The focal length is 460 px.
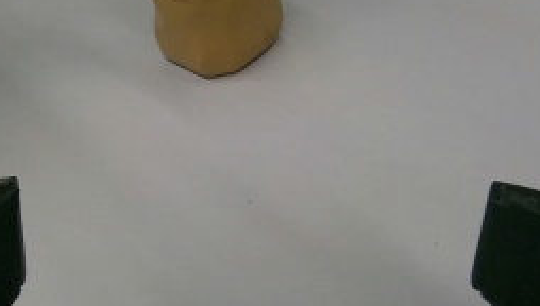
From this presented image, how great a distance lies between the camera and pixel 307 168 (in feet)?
0.784

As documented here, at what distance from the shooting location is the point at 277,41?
0.321m

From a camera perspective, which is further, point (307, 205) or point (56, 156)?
point (56, 156)

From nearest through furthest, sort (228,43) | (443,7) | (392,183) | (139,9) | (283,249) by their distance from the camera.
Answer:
(283,249) → (392,183) → (228,43) → (443,7) → (139,9)

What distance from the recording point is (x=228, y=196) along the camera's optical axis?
229mm

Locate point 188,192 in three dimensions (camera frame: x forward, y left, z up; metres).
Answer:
(0.232, 0.042, -0.020)

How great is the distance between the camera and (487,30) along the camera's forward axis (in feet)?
1.026

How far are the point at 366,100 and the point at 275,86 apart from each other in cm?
5.4

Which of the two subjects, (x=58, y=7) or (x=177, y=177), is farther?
(x=58, y=7)

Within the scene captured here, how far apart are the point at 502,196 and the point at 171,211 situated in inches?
6.65

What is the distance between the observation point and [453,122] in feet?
0.842

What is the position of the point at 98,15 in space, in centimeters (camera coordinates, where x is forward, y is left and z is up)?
(36.6, 14.1, 11.4)

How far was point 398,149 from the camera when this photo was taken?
0.245 m

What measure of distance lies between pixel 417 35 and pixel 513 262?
0.854 feet

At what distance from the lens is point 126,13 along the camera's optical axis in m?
0.364

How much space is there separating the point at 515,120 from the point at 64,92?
0.266m

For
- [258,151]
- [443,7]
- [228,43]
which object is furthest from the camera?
[443,7]

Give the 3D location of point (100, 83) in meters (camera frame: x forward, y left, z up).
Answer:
(0.300, 0.114, 0.047)

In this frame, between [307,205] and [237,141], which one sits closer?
[307,205]

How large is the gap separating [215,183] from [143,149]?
0.165 feet

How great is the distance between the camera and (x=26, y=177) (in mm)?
245

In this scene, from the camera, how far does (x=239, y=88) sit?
0.944 ft

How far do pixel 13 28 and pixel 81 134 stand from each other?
171mm
